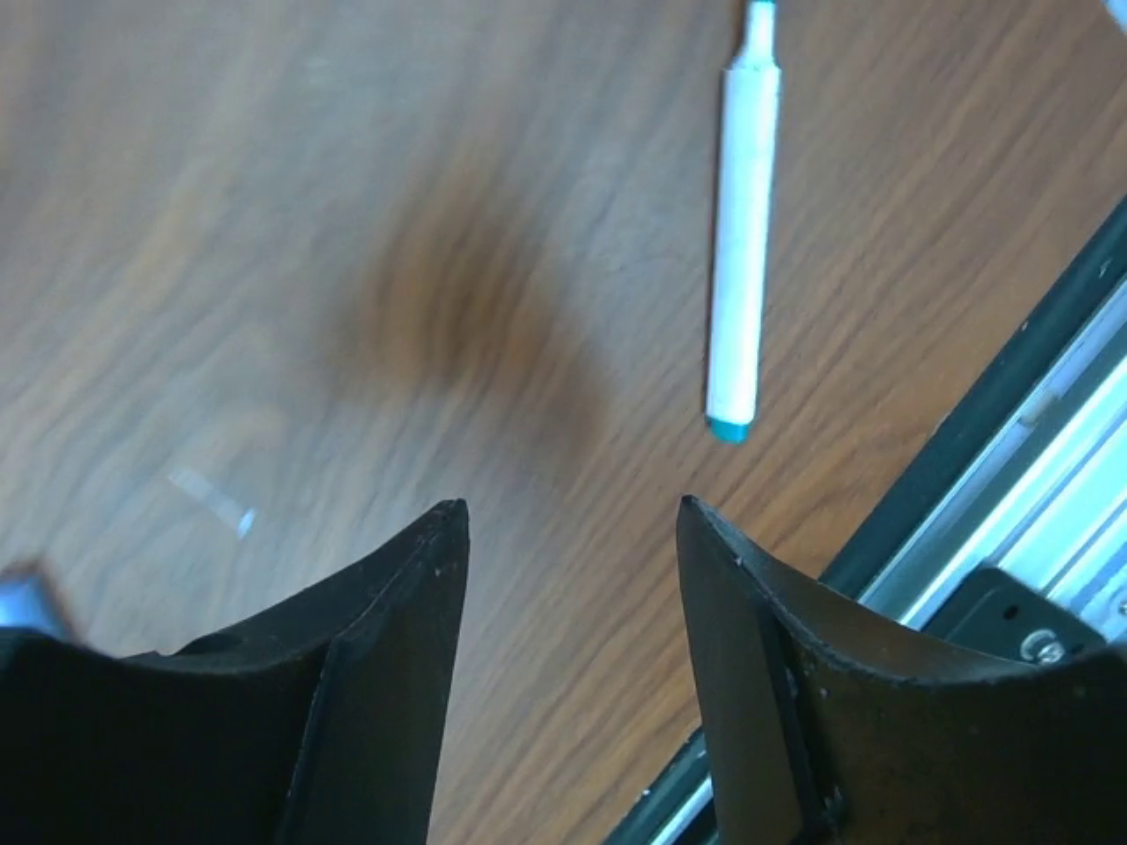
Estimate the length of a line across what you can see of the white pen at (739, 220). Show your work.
True size ≈ 1.2 cm
Opposite edges: (717, 219), (766, 222)
Size in pixels = sqrt((766 - 717)^2 + (222 - 219)^2) = 49 px
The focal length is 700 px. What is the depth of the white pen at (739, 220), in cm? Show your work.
Depth = focal length * true size / size in pixels = 700 * 1.2 / 49 = 17.1 cm
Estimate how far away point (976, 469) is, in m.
0.23
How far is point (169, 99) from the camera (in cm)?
14.5
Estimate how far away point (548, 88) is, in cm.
15.8
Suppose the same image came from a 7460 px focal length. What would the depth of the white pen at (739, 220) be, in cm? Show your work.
Depth = focal length * true size / size in pixels = 7460 * 1.2 / 49 = 182.7 cm
